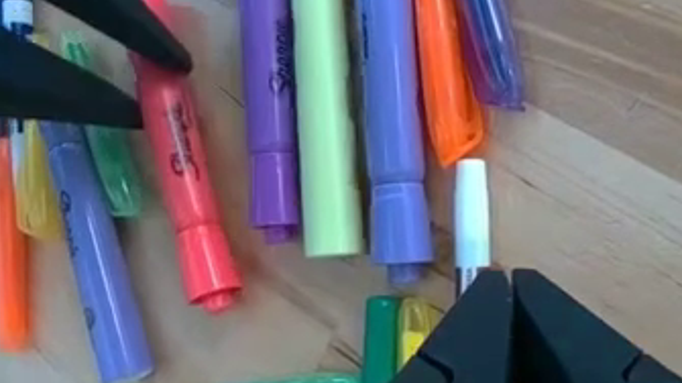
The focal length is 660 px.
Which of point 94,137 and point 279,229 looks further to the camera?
point 94,137

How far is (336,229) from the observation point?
19.9 centimetres

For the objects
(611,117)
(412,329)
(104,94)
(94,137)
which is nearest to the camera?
(611,117)

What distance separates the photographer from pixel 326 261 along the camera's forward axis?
0.218 metres

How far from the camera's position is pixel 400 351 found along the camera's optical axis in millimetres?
194

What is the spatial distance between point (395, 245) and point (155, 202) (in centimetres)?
11.3

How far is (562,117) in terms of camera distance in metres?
0.177

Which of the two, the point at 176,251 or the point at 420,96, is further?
the point at 176,251

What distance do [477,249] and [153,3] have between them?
161 mm

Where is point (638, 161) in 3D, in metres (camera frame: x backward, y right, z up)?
(-0.165, 0.079, 0.008)

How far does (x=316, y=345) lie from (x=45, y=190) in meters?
0.138

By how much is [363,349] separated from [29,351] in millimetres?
166

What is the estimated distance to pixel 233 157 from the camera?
24.2 cm

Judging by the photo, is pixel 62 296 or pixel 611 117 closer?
pixel 611 117

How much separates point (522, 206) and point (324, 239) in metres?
0.059

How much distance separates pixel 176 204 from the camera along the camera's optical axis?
235 mm

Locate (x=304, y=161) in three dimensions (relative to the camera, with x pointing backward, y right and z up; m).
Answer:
(-0.207, -0.010, 0.009)

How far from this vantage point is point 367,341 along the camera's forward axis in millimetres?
199

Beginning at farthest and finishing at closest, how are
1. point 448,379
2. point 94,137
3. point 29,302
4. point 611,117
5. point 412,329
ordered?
point 29,302 → point 94,137 → point 412,329 → point 611,117 → point 448,379

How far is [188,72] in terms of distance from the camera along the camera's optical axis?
0.813 ft

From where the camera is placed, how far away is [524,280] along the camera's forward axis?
97 millimetres

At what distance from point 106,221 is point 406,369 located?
21.1 cm

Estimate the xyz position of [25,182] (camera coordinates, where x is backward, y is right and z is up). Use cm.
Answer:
(-28.9, -12.5, 0.4)
